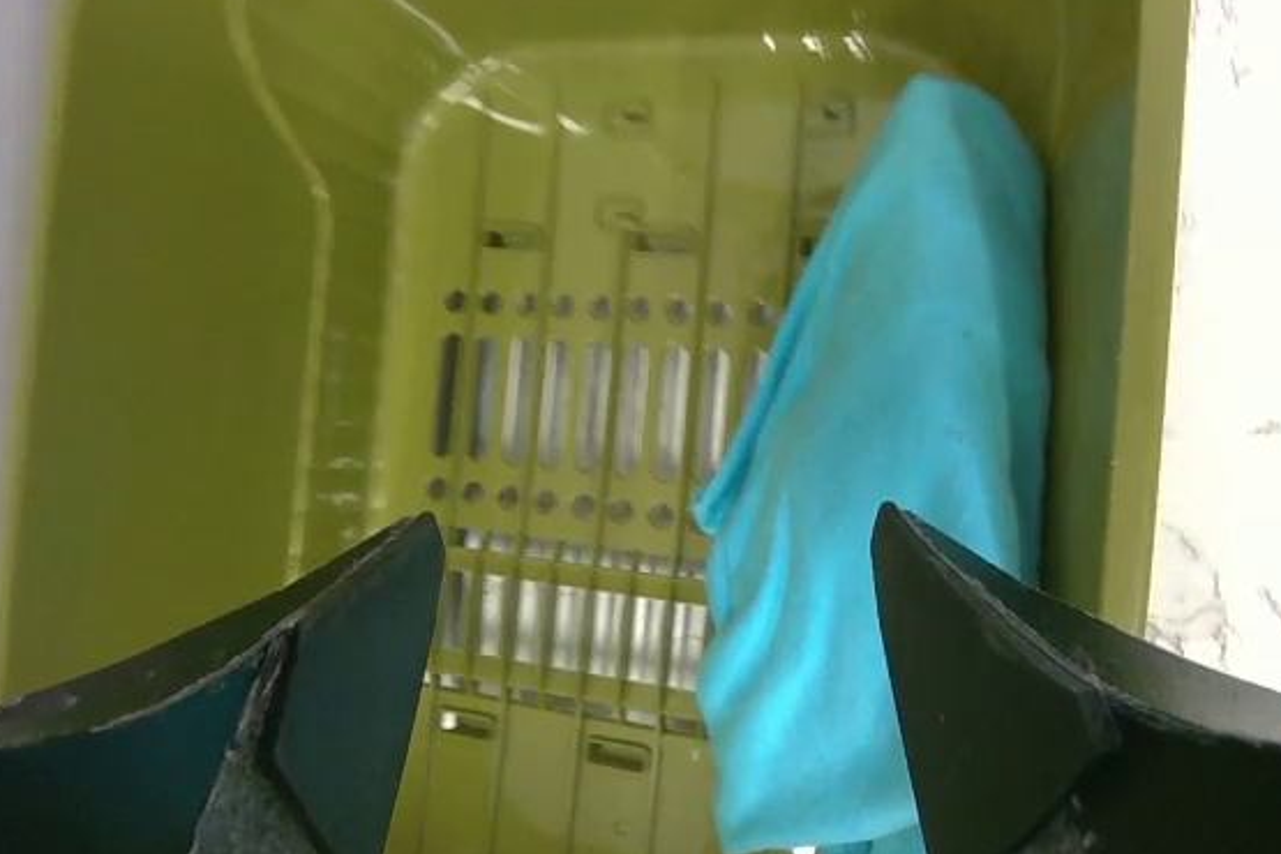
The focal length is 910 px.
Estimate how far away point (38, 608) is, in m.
0.25
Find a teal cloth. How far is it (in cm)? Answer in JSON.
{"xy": [903, 393], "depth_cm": 21.8}
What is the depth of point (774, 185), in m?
0.34
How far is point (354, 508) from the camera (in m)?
0.37
